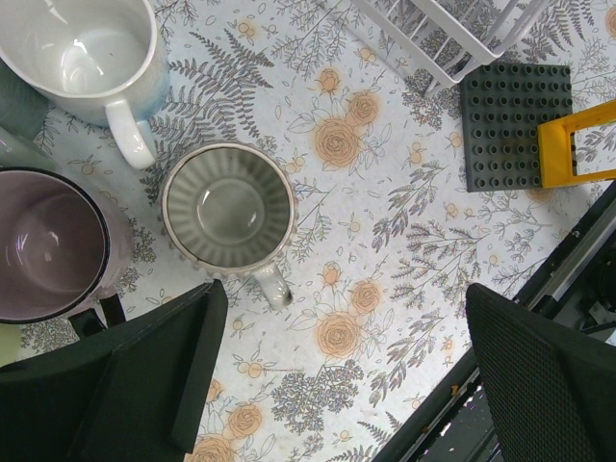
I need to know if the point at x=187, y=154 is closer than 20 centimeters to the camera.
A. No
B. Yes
A. No
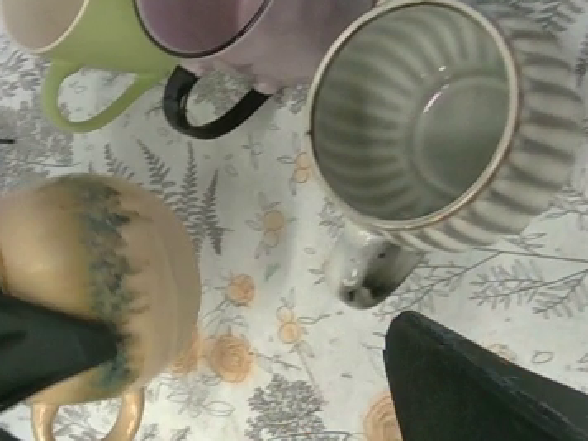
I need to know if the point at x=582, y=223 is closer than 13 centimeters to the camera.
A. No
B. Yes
A. No
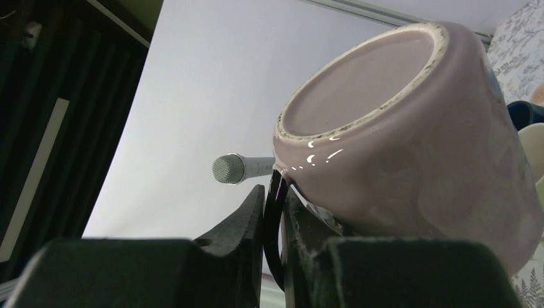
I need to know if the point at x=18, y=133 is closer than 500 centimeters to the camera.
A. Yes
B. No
A. Yes
